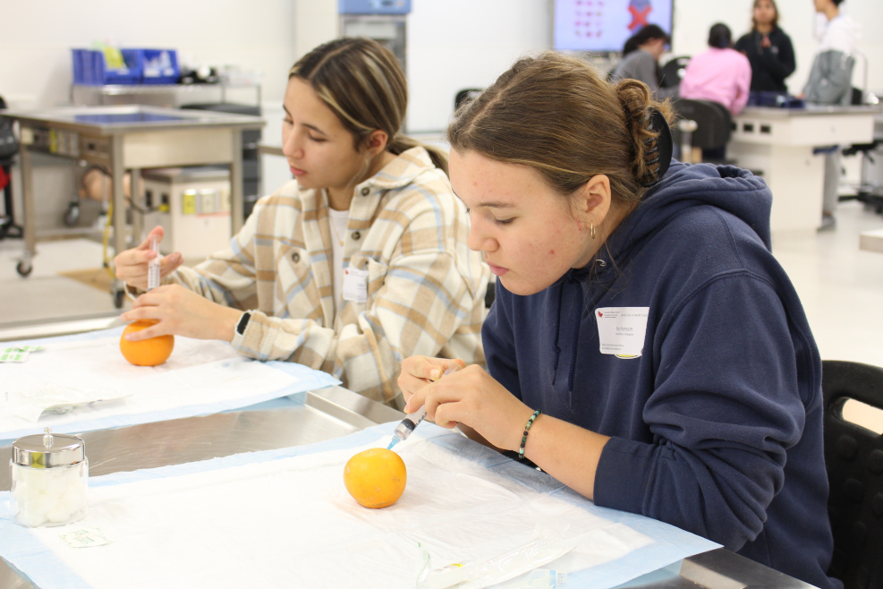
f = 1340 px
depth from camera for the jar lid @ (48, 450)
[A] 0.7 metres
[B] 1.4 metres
B
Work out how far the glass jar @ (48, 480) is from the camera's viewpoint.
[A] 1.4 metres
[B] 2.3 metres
A
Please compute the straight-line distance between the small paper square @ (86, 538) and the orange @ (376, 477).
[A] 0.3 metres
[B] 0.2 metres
A
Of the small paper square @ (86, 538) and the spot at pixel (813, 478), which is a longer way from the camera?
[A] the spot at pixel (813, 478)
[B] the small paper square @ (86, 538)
A
